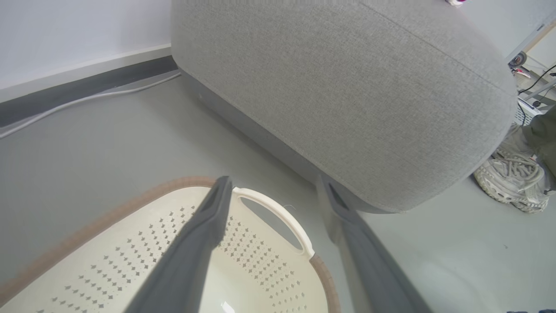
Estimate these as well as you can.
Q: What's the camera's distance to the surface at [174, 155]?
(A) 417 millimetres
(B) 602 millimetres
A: A
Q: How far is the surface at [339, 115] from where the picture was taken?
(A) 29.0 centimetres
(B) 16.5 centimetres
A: A
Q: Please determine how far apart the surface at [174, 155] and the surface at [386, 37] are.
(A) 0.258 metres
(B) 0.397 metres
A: B
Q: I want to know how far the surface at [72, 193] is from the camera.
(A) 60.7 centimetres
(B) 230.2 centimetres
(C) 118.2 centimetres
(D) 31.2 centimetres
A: D
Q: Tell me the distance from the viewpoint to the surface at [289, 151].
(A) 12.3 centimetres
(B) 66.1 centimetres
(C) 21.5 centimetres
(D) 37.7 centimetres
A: D
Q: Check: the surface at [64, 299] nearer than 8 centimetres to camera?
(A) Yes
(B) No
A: B
